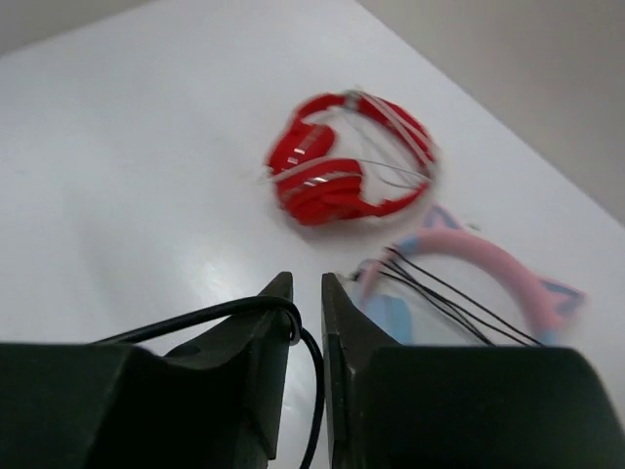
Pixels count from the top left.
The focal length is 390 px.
how far to the red headphones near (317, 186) from the fingertips
[1] 0.221 m
[2] 0.314 m
1
